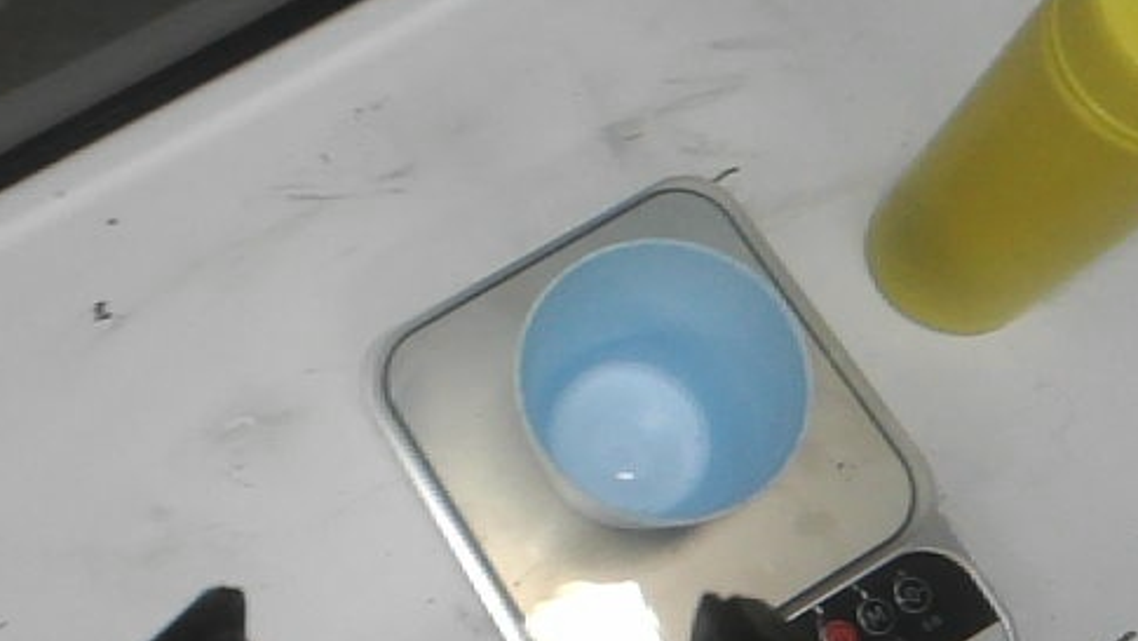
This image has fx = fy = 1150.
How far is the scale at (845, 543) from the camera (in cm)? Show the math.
Actual size ≈ 14.3 cm
Edge pixels: (497, 623), (880, 404)
Size in the image = √((880 - 497)² + (623 - 404)²) = 441 px
Depth = focal length · actual size / size in the image = 1150 · 14.3 / 441 = 37.3 cm
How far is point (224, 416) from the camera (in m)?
0.413
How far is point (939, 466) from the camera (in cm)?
40.9
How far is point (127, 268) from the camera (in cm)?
42.7
